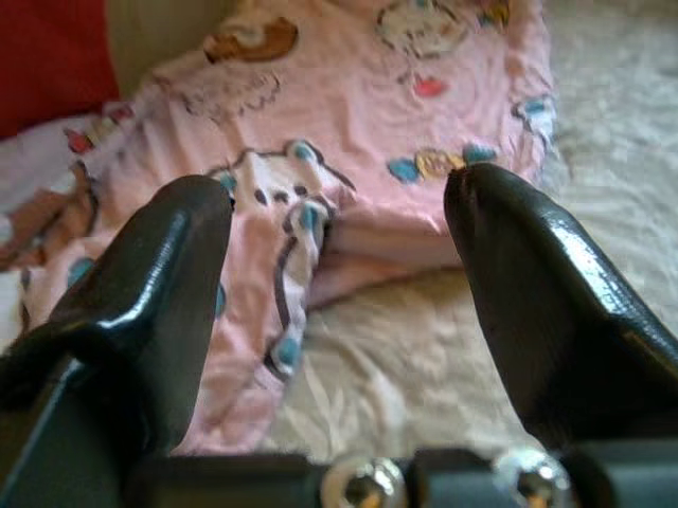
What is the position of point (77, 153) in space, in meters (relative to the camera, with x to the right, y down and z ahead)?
(-0.349, -0.132, 0.572)

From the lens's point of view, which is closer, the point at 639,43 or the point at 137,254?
the point at 137,254

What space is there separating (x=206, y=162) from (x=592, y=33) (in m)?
0.860

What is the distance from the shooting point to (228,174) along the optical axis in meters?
0.565

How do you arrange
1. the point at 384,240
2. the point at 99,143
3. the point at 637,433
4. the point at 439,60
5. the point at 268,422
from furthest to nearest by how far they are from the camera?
1. the point at 439,60
2. the point at 99,143
3. the point at 384,240
4. the point at 268,422
5. the point at 637,433

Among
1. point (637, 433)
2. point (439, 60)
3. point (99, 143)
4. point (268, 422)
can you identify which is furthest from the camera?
point (439, 60)

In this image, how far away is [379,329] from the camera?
44.4cm

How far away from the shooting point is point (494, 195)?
76 mm

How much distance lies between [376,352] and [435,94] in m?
0.468

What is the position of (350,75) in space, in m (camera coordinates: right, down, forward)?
(0.027, -0.303, 0.726)

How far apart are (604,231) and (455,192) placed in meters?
0.556

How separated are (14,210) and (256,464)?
0.563 m

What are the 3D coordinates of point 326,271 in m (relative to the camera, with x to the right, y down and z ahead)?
(-0.009, 0.023, 0.460)

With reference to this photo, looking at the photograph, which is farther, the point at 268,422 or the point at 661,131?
the point at 661,131

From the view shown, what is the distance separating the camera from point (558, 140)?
0.663 m

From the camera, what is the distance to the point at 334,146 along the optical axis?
0.610m

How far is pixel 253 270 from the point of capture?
1.360 feet

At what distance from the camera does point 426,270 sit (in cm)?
48.4

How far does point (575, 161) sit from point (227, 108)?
0.542 meters

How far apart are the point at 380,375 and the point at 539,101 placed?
0.509 metres

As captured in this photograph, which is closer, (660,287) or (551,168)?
(660,287)

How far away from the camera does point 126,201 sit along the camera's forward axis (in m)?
0.512

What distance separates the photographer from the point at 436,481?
44 mm
